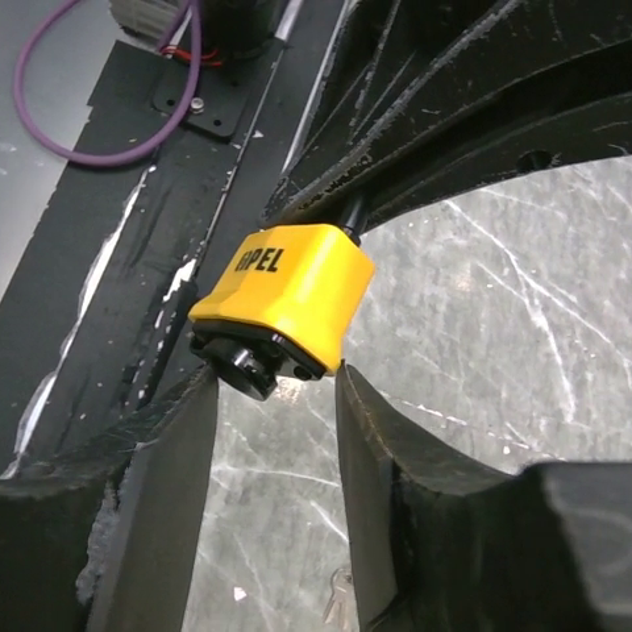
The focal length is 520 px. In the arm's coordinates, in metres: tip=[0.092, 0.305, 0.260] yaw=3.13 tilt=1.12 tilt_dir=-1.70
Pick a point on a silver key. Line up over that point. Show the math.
Silver key: at (337, 612)
Where the gripper would land: (273, 377)
Offset right in the image: about 0.100 m
Offset up in the image: about -0.145 m
Image right, in the arm's axes = (cos(yaw), sin(yaw)) = (cos(3.13), sin(3.13)) = (-1.000, 0.012)
Image up, in the arm's axes = (-sin(yaw), cos(yaw)) = (-0.012, -1.000)
Move = offset right * image right + offset up * image up = 0.100 * (-1.000, 0.012) + (-0.145) * (-0.012, -1.000) = (-0.098, 0.146) m
New position = tip + move = (0.092, 0.305) + (-0.098, 0.146) = (-0.006, 0.451) m
Length of the move = sqrt((-0.098)^2 + 0.146^2) = 0.176 m
Lined up to begin with (within 0.02 m)? 0.176 >= 0.02, so no
